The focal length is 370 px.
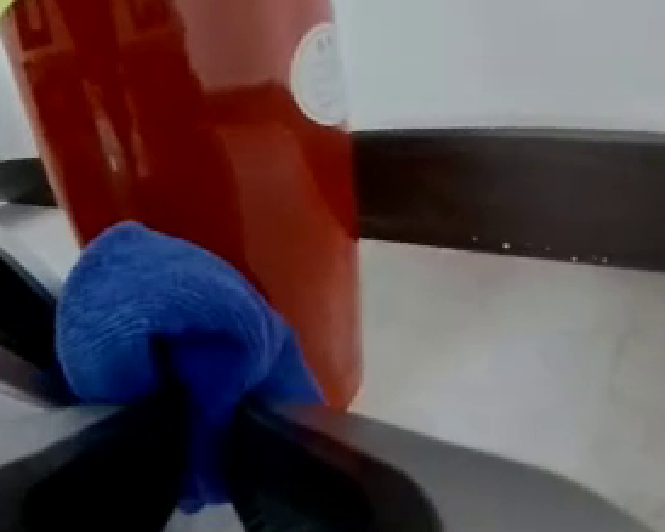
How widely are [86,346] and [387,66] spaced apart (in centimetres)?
26.0

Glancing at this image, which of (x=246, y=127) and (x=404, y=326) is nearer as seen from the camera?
(x=246, y=127)

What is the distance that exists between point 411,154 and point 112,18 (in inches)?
8.95

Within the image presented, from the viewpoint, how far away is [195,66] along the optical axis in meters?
0.076

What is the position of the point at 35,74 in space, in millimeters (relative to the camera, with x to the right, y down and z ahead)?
(-81, -54, 70)

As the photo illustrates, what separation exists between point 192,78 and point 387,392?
0.185m

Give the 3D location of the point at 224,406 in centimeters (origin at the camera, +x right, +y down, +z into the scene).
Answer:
(-2.9, 4.2, 10.2)

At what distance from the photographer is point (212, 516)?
0.514ft

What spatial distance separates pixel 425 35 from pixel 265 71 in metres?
0.201

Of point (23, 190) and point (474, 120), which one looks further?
point (23, 190)

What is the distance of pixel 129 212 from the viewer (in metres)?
0.091

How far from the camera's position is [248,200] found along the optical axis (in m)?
0.098

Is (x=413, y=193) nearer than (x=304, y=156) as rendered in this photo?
No

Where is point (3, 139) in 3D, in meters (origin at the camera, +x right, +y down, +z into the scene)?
(-0.603, -0.228, 0.471)

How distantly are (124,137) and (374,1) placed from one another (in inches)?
9.27

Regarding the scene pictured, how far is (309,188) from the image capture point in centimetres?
10.9

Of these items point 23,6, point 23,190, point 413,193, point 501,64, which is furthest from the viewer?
point 23,190

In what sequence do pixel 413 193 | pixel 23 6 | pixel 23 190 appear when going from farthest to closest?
1. pixel 23 190
2. pixel 413 193
3. pixel 23 6

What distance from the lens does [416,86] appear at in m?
0.250

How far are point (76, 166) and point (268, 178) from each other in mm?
57

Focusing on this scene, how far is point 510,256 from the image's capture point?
0.281m

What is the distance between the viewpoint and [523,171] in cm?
24.3

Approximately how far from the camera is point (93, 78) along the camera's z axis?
0.071 m
